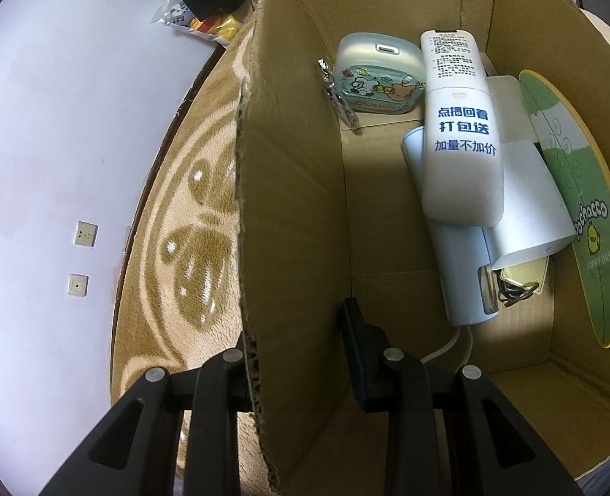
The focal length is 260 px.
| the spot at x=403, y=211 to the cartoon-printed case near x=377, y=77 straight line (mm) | 81 |
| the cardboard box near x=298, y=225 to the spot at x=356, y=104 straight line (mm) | 109 |
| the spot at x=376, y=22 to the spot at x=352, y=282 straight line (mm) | 186 |
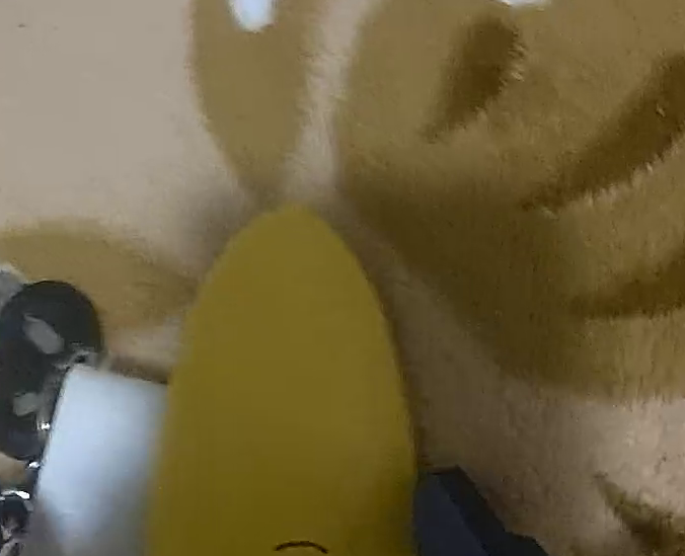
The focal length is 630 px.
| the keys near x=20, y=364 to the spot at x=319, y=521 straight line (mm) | 90 |
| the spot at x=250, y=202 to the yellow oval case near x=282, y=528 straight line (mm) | 81 |
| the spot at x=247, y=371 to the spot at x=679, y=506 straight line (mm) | 101 |
